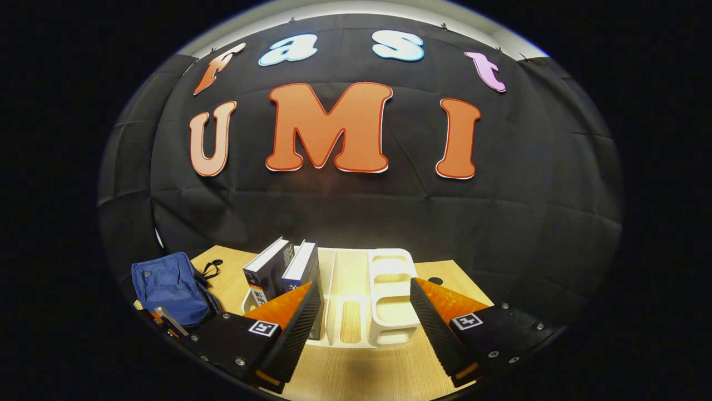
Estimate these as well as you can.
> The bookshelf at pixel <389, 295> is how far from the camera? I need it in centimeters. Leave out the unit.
29.9
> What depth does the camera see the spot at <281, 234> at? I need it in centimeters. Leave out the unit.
59.9
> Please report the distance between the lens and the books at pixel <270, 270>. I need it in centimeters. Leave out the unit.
27.5
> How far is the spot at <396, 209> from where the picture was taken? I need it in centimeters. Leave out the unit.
55.3
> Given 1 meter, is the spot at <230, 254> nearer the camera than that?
Yes.
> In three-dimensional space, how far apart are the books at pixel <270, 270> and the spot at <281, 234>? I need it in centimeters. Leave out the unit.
34.5
